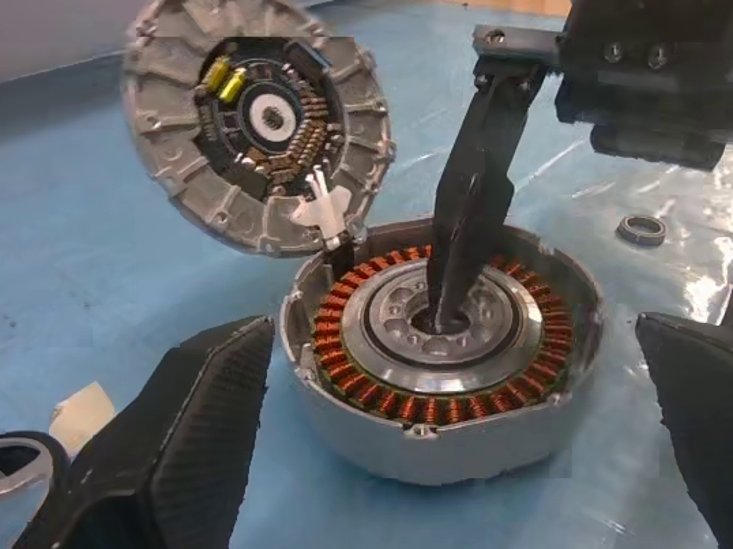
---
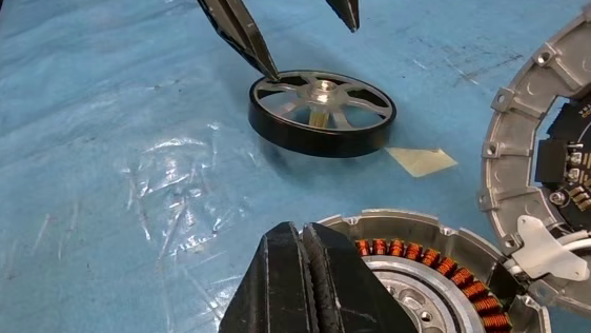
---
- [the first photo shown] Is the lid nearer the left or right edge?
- Left
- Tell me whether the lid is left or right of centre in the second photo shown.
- Right
